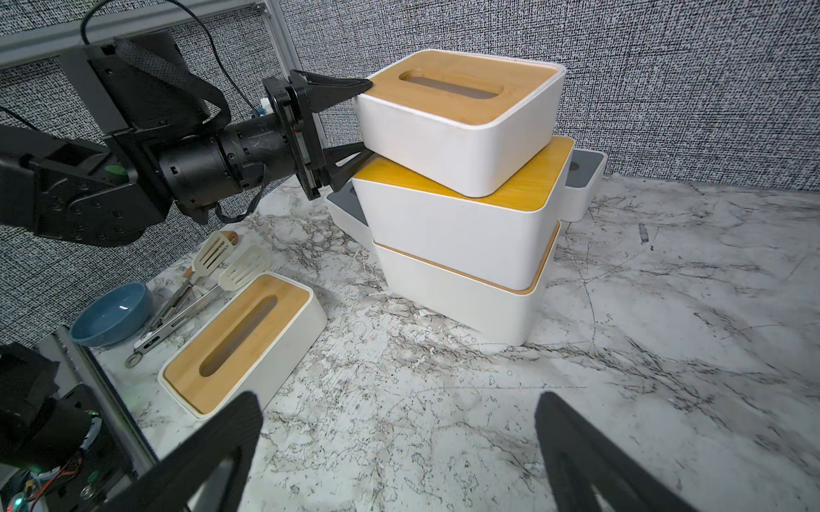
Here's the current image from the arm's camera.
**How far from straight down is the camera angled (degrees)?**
48

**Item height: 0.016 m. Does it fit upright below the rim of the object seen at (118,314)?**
yes

